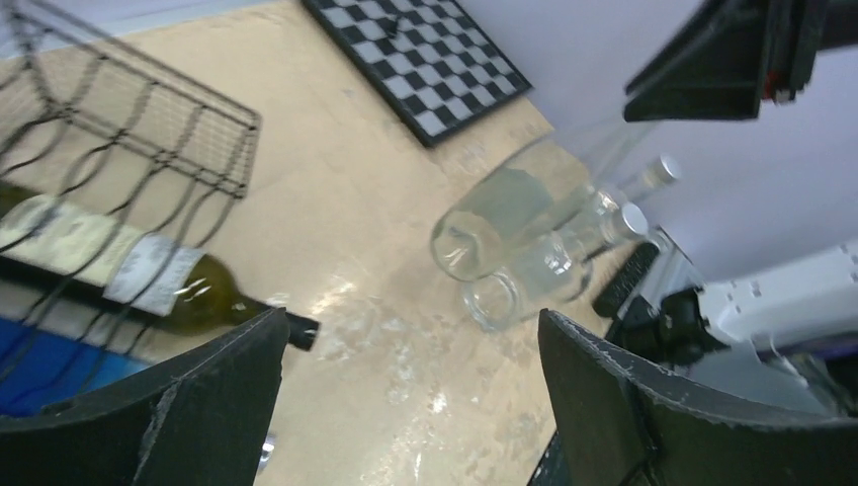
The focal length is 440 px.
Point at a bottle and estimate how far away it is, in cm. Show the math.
Location: (55, 237)
Edges: (114, 309), (140, 231)
Apparent size = √((140 - 114)² + (309 - 231)²) = 82 px
Actual size ≈ 6.3 cm
Distance = focal length × actual size / apparent size = 440 × 6.3 / 82 = 33.8 cm
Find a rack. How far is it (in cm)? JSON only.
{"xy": [126, 139], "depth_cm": 45.2}
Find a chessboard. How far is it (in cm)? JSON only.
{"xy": [433, 65], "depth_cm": 71.2}
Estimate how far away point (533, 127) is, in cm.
80.8
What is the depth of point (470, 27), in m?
0.81
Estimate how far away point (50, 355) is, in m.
0.31
